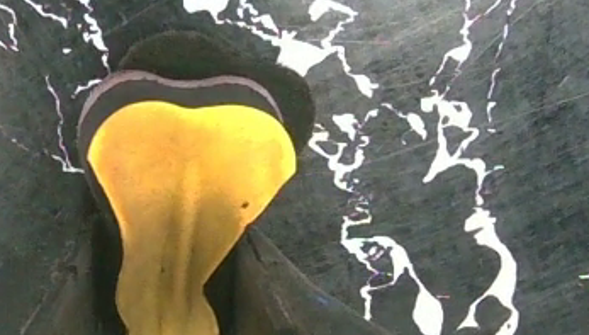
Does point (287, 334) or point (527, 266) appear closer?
point (287, 334)

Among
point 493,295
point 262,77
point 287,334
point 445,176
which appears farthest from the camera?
point 493,295

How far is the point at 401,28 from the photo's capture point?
0.448 feet

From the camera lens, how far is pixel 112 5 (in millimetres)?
123

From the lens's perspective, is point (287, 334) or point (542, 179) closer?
point (287, 334)

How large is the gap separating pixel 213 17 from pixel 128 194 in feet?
0.115

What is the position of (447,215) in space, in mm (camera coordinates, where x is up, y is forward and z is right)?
(-10, 162, 31)

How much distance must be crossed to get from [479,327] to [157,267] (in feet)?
0.297

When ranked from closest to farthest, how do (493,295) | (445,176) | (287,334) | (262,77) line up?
(287,334), (262,77), (445,176), (493,295)

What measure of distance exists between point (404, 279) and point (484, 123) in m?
0.041

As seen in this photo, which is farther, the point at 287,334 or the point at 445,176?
the point at 445,176

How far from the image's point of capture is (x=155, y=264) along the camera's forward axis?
12.4 centimetres

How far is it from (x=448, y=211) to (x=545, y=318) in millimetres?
44

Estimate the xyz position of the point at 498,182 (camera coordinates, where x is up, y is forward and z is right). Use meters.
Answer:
(-0.003, 0.160, 0.041)

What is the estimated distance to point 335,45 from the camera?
0.445 ft

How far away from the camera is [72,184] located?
0.141 metres

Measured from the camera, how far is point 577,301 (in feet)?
0.601

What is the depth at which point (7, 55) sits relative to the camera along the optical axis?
12.4 centimetres

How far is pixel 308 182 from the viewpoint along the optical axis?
0.151 meters

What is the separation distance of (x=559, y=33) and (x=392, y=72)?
31 mm

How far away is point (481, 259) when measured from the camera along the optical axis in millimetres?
171

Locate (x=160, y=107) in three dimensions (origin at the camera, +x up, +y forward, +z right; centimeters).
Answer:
(0.9, 11.2, -2.1)

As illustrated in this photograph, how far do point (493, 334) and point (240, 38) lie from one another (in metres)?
0.099
